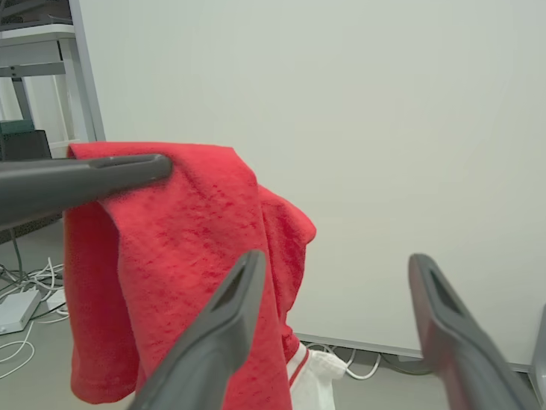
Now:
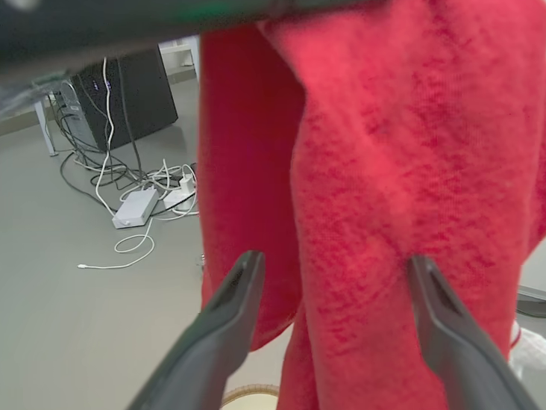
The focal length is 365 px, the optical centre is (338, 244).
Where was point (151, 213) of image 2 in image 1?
[32, 316]
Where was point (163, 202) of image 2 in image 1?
[46, 303]
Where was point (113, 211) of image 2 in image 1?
out of view
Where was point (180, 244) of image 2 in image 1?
[65, 347]
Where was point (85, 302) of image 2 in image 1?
out of view
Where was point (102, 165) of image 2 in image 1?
out of view
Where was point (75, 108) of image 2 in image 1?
out of view
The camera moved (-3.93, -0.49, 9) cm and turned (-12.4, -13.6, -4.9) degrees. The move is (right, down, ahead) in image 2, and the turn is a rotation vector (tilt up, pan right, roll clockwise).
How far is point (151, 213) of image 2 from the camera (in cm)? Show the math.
In image 1: (32, 316)
Lens distortion: too large to triangulate
Estimated depth ≈ 119.9 cm
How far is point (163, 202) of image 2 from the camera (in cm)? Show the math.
In image 1: (46, 303)
Lens distortion: too large to triangulate
Estimated depth ≈ 123.6 cm
